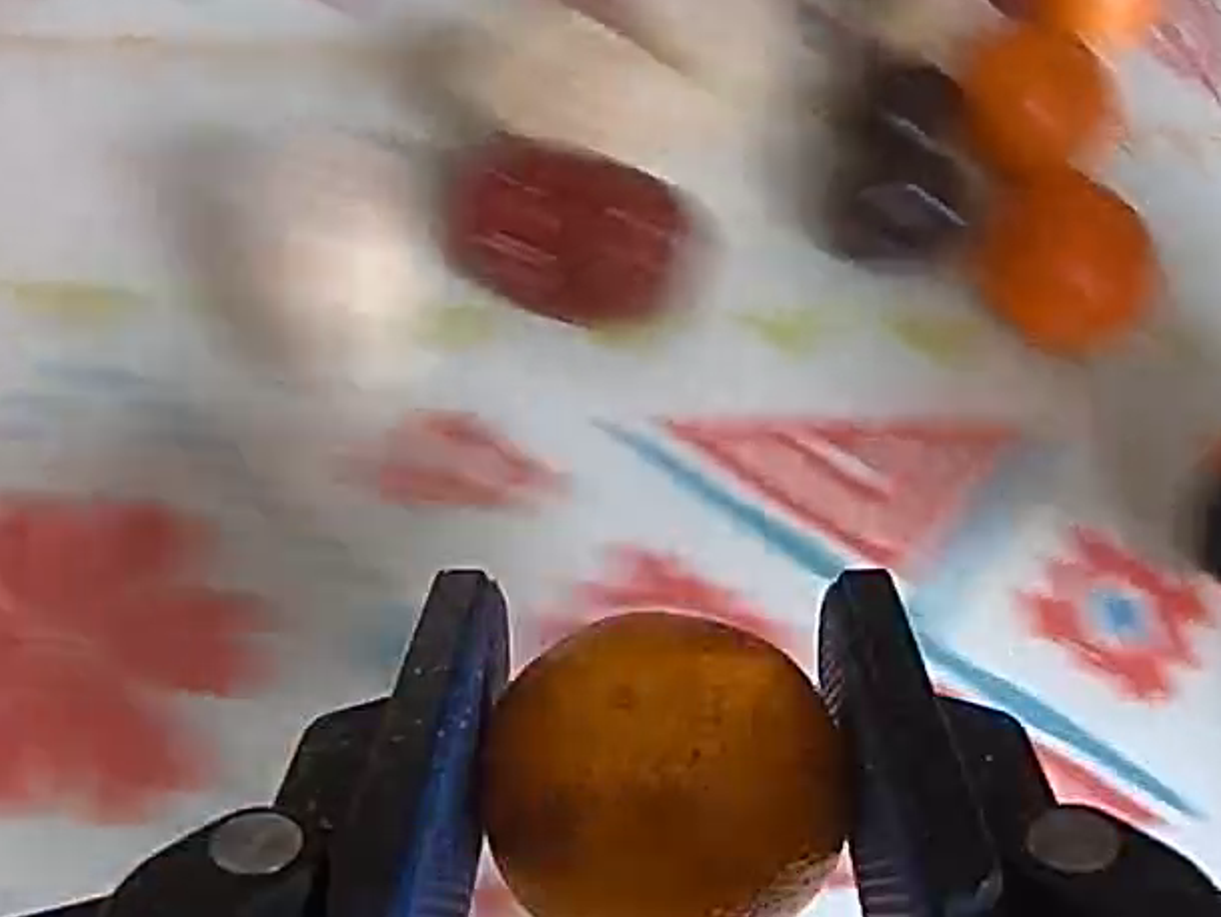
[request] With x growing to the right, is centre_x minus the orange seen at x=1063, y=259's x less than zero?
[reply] Yes
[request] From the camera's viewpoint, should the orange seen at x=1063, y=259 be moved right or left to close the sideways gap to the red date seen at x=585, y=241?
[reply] Left
